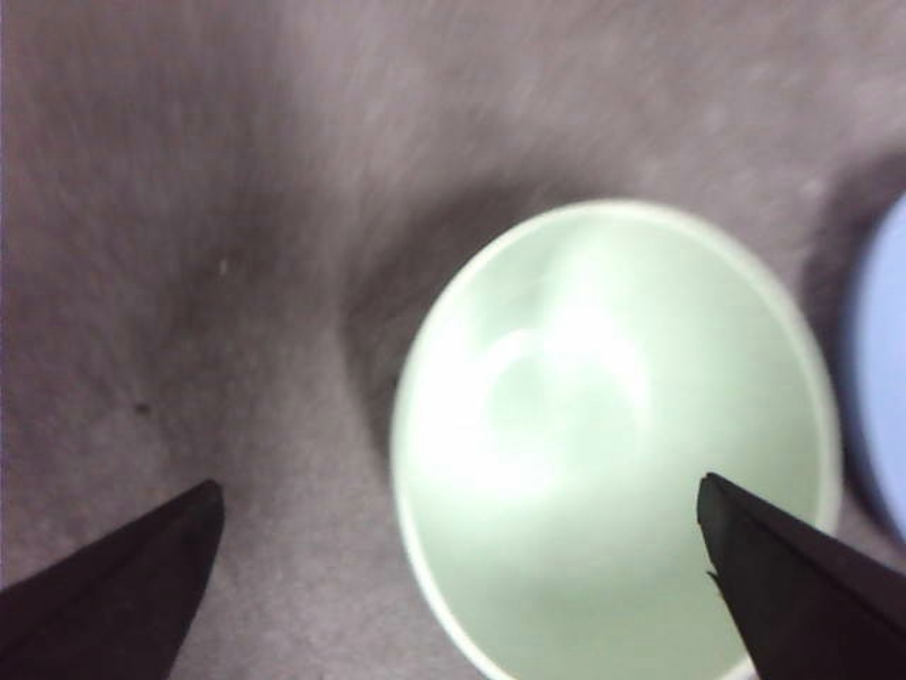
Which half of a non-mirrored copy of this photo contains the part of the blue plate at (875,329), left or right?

right

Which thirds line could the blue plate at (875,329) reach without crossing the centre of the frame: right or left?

right

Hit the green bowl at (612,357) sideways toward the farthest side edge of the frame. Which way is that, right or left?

left

